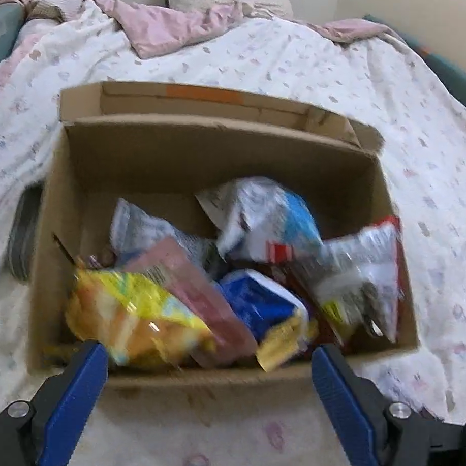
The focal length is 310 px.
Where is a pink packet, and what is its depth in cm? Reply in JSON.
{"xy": [165, 261], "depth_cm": 21.3}
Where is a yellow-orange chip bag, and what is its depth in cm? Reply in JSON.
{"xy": [145, 328], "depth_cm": 18.0}
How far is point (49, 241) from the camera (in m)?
0.19
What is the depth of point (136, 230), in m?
0.25
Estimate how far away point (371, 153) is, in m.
0.25
